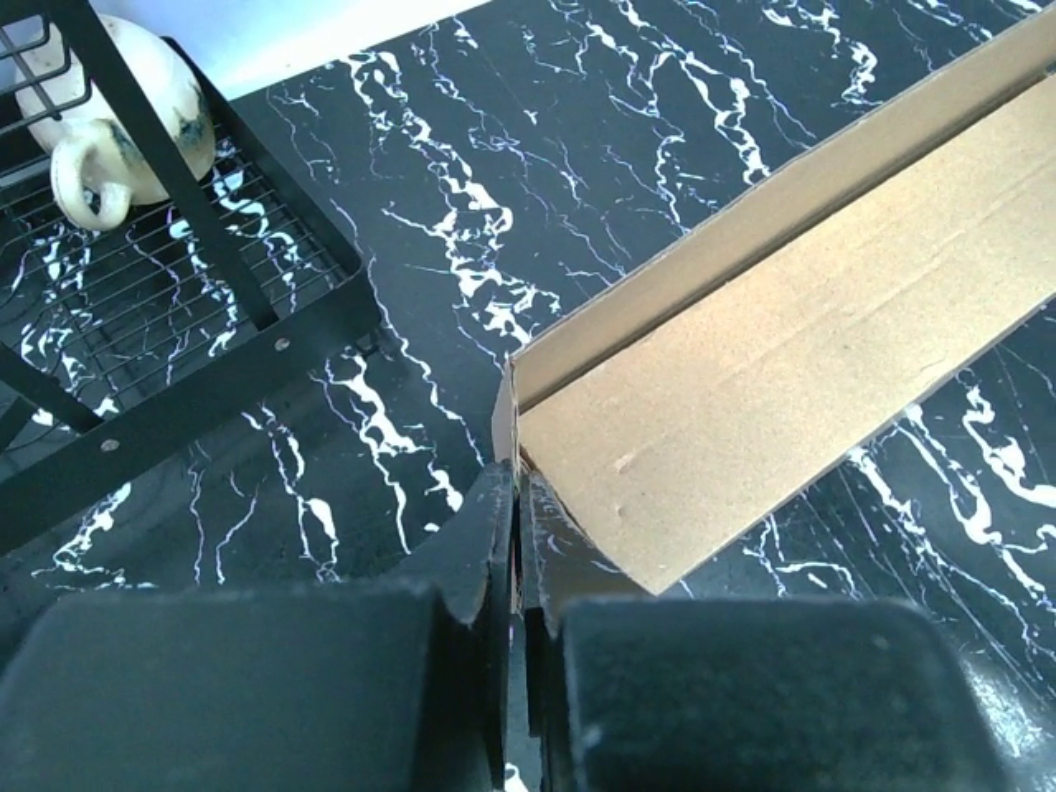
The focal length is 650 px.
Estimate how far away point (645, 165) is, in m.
0.457
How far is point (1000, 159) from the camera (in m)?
0.208
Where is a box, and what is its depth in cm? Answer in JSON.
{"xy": [683, 403], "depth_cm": 17.9}
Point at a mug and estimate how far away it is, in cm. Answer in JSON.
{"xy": [93, 152], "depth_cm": 37.9}
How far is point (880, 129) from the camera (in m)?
0.195
